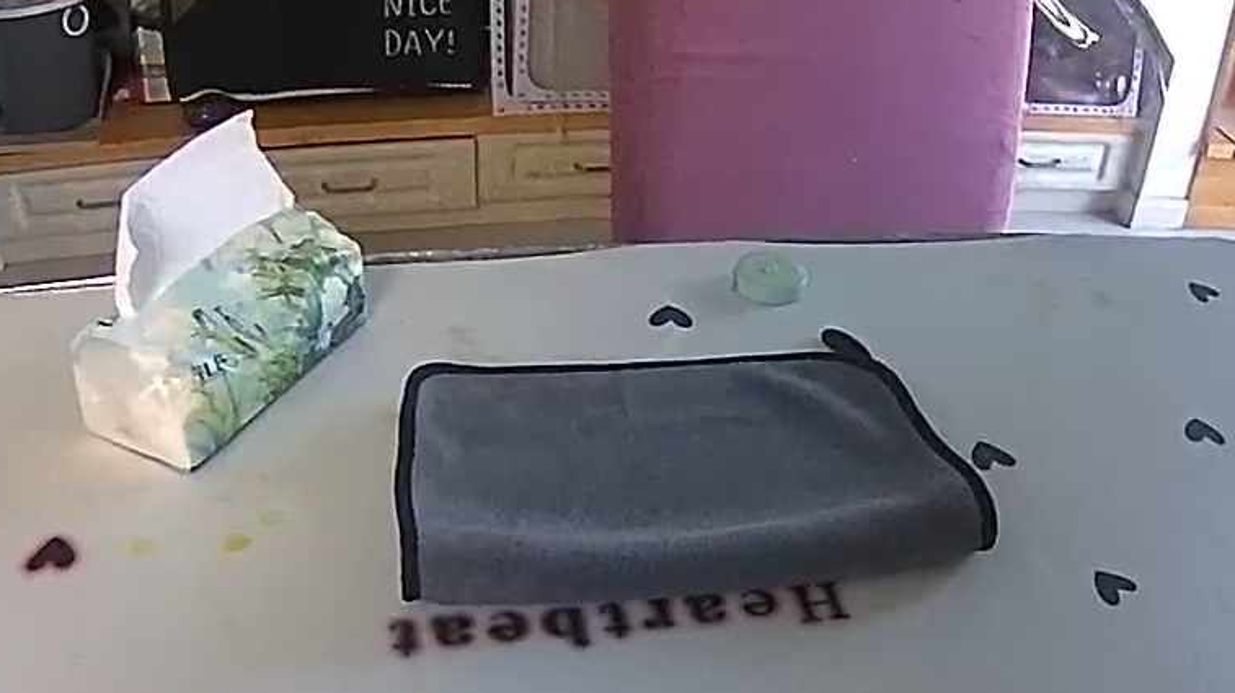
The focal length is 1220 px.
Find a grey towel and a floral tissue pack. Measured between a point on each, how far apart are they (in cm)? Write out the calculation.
Grey towel: pixel (767, 467), depth ≈ 65.3 cm
Floral tissue pack: pixel (232, 282), depth ≈ 65.6 cm
Gap across the image ≈ 31.3 cm
Depth gap = 65.6 - 65.3 = 0.3 cm
Total distance = √(gap across the image² + depth gap²) = √(31.3² + 0.3²) = 31.3 cm
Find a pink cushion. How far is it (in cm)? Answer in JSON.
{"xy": [813, 54], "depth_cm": 196.6}
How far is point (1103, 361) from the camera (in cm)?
76.7
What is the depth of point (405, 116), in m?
2.23
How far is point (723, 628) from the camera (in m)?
0.57
